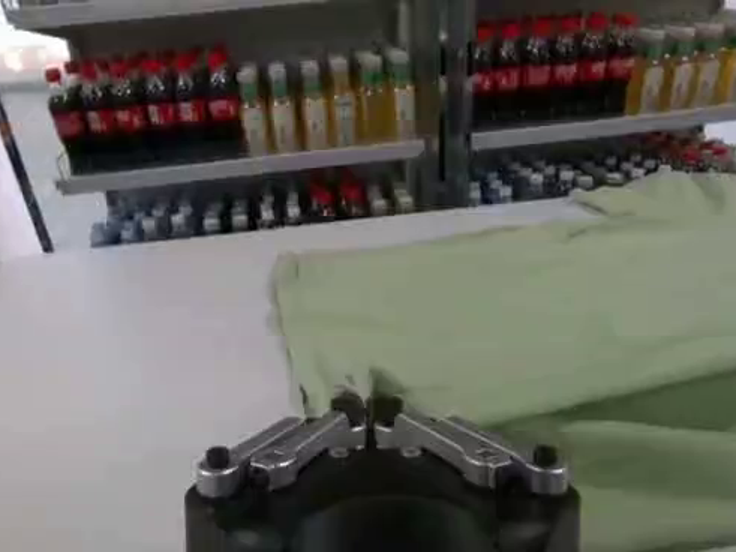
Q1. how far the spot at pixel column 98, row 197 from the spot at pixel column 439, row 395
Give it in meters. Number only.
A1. 1.594

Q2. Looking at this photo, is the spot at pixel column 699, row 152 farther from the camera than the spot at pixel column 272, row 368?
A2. Yes

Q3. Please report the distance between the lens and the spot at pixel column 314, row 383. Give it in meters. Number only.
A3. 0.296

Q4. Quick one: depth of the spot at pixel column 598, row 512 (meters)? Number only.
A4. 0.228

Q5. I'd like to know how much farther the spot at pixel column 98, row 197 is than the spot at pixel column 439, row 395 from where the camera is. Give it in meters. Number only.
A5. 1.263

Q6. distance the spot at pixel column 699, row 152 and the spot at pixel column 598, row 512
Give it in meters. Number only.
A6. 1.483

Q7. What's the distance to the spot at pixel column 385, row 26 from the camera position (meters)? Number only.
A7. 1.374

